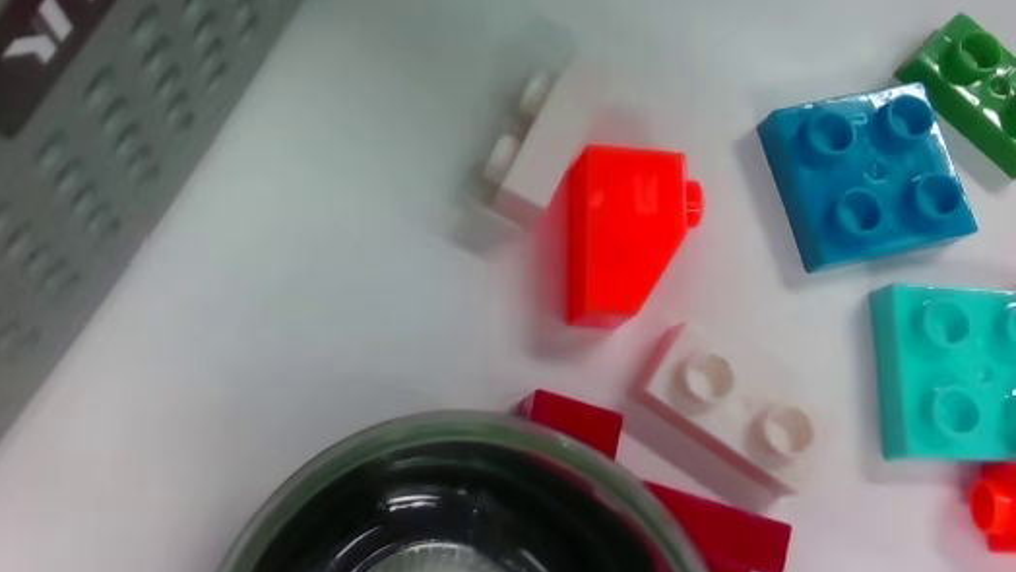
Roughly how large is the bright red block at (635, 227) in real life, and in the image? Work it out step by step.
Real size ≈ 3.0 cm
Endpoints: (634, 313), (636, 150)
Size in the image = √((636 - 634)² + (313 - 150)²) = 163 px
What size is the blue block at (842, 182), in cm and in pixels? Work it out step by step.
Real size ≈ 3.2 cm
Endpoints: (783, 202), (945, 148)
Size in the image = √((945 - 783)² + (202 - 148)²) = 171 px
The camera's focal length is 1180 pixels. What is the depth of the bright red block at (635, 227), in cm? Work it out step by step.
Depth = focal length · real size / size in the image = 1180 · 3.0 / 163 = 21.7 cm
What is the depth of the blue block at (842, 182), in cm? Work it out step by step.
Depth = focal length · real size / size in the image = 1180 · 3.2 / 171 = 22.1 cm
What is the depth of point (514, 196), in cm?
21.5
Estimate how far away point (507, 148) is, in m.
0.221
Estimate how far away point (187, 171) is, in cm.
21.1
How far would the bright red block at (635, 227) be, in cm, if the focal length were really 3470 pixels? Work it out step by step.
Depth = focal length · real size / size in the image = 3470 · 3.0 / 163 = 63.9 cm
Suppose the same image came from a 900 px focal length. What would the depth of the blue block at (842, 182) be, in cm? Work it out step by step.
Depth = focal length · real size / size in the image = 900 · 3.2 / 171 = 16.8 cm
